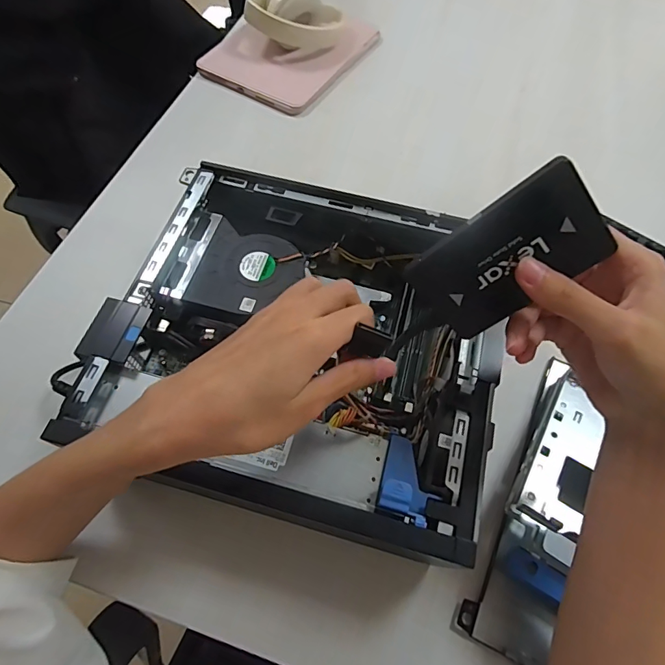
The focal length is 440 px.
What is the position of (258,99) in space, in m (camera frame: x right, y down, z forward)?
(-0.110, -0.348, 0.657)

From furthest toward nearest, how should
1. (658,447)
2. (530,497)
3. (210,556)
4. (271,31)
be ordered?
(271,31) → (210,556) → (530,497) → (658,447)

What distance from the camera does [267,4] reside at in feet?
2.130

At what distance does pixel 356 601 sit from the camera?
1.221 ft

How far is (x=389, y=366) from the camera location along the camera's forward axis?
10.71 inches

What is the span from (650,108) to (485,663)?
2.546 ft

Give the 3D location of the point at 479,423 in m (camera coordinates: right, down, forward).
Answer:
(0.109, 0.067, 0.325)

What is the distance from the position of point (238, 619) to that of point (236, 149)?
1.807 ft

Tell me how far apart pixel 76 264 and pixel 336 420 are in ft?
1.276

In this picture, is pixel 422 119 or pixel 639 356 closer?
pixel 639 356

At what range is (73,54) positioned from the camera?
0.629 meters

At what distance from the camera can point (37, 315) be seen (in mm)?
499

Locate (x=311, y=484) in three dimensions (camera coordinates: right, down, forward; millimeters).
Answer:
(-15, 110, 317)

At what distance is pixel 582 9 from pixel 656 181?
0.462m

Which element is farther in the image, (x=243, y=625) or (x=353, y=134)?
(x=353, y=134)

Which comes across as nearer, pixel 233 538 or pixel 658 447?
pixel 658 447

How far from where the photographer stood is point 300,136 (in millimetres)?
619

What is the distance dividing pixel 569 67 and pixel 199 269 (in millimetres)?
691

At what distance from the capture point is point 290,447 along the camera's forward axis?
0.329 meters

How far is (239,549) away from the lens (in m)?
0.395

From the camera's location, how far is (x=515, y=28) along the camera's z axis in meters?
0.745

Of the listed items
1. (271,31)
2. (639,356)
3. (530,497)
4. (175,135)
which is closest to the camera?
(639,356)

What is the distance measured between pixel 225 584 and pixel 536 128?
677 mm
